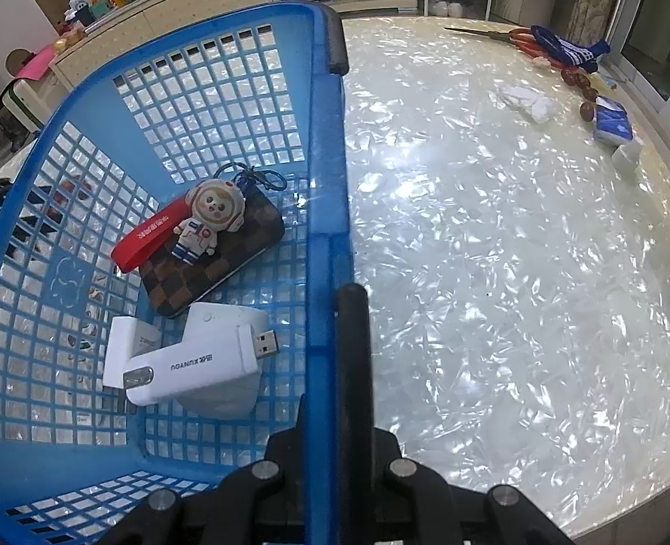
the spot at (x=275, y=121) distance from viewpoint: 0.23 m.
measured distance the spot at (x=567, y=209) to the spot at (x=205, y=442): 0.33 m.
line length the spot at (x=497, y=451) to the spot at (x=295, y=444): 0.16 m.
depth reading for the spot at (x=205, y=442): 0.18 m.
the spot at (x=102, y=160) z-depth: 0.19 m.
